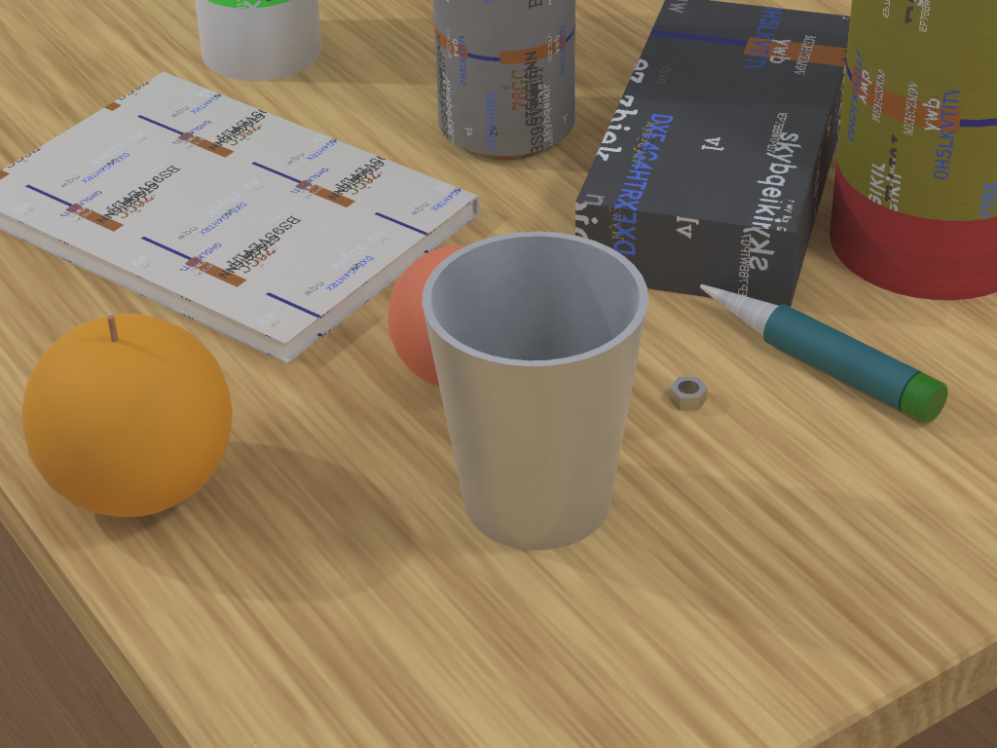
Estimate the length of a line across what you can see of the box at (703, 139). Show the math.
Actual size ≈ 9.6 cm
Opposite edges: (615, 114), (827, 174)
Size in the image = √((827 - 615)² + (174 - 114)²) = 220 px
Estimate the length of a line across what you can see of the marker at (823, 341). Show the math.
Actual size ≈ 1.7 cm
Opposite edges: (812, 365), (831, 327)
Size in the image = √((831 - 812)² + (365 - 327)²) = 42 px
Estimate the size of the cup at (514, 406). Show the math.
Actual size ≈ 11.3 cm
Opposite edges: (490, 538), (547, 231)
Size in the image = √((547 - 490)² + (538 - 231)²) = 312 px
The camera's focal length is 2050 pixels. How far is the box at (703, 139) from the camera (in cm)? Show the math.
Depth = focal length × actual size / size in the image = 2050 × 9.6 / 220 = 89.5 cm
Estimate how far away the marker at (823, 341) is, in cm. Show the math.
Depth = focal length × actual size / size in the image = 2050 × 1.7 / 42 = 83.0 cm
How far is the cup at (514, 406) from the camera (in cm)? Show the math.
Depth = focal length × actual size / size in the image = 2050 × 11.3 / 312 = 74.2 cm
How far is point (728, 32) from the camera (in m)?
0.953
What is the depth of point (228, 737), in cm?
67.6
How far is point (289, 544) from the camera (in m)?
0.747
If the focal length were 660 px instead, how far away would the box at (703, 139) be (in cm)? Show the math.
Depth = focal length × actual size / size in the image = 660 × 9.6 / 220 = 28.8 cm
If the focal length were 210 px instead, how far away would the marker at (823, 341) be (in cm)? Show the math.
Depth = focal length × actual size / size in the image = 210 × 1.7 / 42 = 8.5 cm
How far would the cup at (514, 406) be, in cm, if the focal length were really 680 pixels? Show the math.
Depth = focal length × actual size / size in the image = 680 × 11.3 / 312 = 24.6 cm
